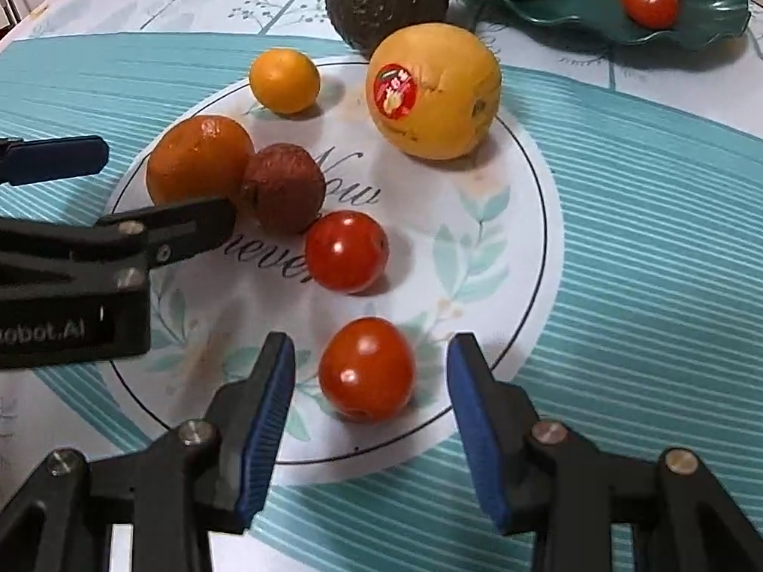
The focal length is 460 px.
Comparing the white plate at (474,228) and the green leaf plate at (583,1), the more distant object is the green leaf plate.
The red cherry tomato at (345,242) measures 1.1 in across.
